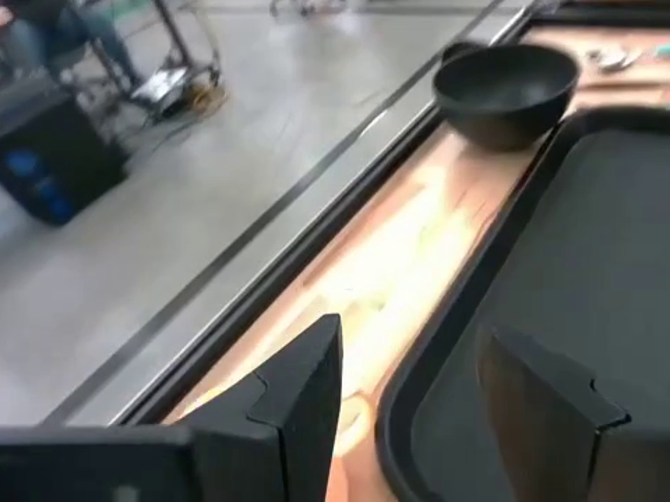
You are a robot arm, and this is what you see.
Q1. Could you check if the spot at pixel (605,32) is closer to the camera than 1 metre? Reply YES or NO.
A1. YES

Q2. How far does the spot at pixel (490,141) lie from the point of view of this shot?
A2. ~0.46 metres

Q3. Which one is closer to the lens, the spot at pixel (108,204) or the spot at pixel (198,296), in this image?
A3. the spot at pixel (198,296)

